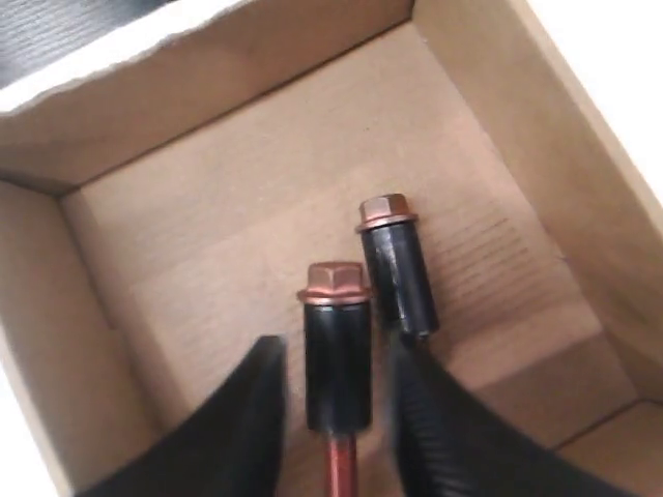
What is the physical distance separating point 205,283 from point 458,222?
86 millimetres

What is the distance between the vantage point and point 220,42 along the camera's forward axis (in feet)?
0.451

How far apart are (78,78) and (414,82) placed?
0.105 metres

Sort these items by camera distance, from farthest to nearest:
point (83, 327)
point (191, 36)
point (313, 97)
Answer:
1. point (313, 97)
2. point (83, 327)
3. point (191, 36)

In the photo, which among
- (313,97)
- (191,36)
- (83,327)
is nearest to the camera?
(191,36)

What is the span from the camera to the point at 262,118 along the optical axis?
0.573 ft

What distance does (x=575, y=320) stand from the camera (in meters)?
0.166

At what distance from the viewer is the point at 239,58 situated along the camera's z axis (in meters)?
0.148

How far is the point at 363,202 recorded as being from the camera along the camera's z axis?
0.161m

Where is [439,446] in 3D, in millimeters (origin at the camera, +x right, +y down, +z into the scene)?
(15, 31, 73)

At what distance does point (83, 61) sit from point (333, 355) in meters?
0.094

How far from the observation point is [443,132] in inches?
6.90

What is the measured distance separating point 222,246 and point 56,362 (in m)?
0.059

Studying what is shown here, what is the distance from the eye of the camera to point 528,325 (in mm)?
165

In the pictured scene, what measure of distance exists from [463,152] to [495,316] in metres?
0.055

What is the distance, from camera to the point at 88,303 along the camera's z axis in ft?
0.529

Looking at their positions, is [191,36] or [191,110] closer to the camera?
[191,36]

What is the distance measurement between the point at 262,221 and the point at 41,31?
0.355 feet

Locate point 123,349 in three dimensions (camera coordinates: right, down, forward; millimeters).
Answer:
(-67, 40, 167)

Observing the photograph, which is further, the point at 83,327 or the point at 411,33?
the point at 411,33

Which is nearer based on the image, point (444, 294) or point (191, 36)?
point (191, 36)

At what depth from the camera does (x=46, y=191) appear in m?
0.164

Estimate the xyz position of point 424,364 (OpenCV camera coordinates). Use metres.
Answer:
(0.017, 0.026, 0.097)
